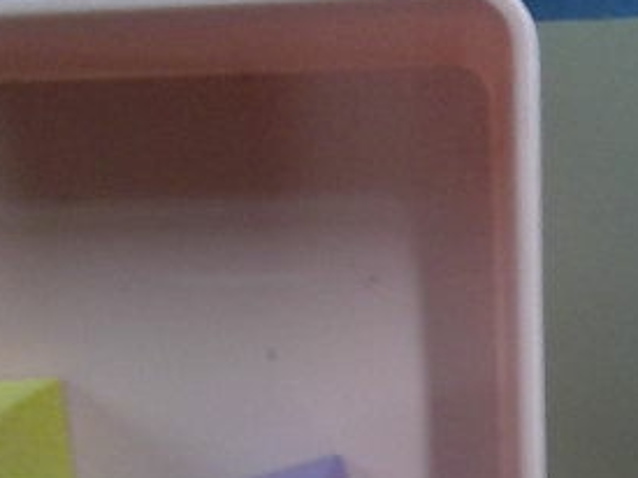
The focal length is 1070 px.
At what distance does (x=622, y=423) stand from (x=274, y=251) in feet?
0.387

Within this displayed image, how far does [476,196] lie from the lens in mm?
316

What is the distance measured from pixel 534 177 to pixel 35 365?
193 millimetres

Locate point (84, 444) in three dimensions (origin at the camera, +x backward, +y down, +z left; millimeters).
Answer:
(-345, 65, 74)

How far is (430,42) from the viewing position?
0.903 ft

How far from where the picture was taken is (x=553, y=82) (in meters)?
0.311

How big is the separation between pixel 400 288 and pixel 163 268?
73 millimetres

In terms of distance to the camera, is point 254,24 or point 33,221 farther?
point 33,221

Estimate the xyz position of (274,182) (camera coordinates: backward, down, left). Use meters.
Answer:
(-0.326, -0.017, 0.013)

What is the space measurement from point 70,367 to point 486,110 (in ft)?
0.496

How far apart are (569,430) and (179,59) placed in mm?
157

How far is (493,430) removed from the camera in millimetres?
322

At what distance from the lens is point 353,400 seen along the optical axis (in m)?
0.328

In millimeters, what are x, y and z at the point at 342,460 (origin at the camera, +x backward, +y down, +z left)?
(-331, 69, -7)

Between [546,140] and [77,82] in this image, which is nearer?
[546,140]

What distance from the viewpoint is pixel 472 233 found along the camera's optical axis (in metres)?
0.317

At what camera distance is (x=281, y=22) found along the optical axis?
9.49 inches

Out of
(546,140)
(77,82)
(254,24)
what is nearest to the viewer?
(254,24)

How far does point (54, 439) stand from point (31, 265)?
5.4 centimetres

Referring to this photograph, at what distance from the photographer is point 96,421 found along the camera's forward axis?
0.344 meters

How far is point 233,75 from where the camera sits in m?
0.325

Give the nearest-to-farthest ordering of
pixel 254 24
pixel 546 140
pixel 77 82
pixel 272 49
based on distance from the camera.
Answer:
pixel 254 24
pixel 272 49
pixel 546 140
pixel 77 82
